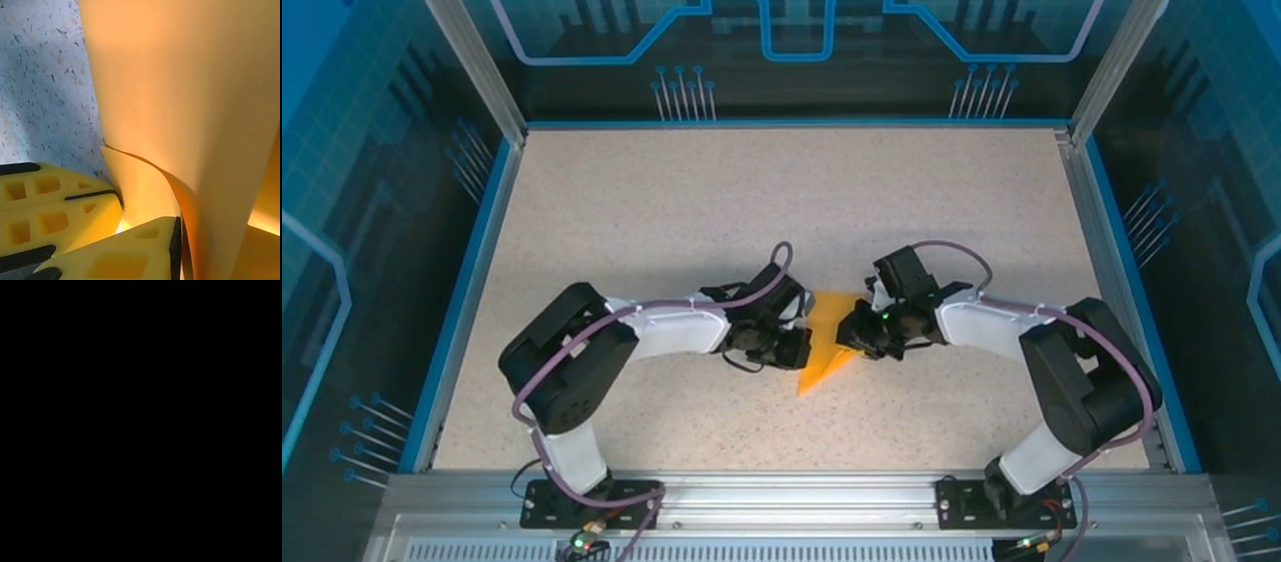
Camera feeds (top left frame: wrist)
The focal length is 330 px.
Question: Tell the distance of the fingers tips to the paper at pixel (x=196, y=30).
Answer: The gap is 5.6 centimeters.

